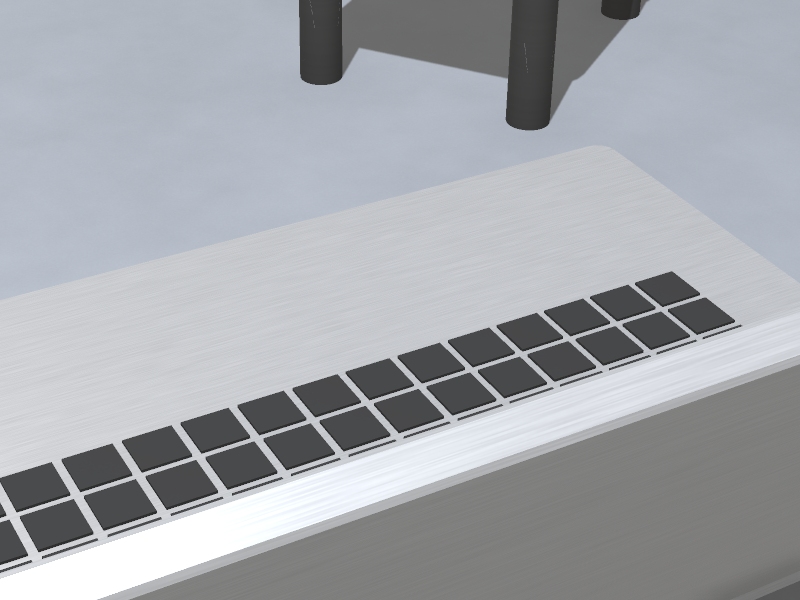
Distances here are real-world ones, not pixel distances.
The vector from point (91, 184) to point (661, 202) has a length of 0.223 m.
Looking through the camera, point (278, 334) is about 0.545 m away.
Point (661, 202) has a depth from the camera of 0.623 m.
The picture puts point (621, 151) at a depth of 0.683 m.
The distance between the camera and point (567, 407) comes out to 0.218 m.
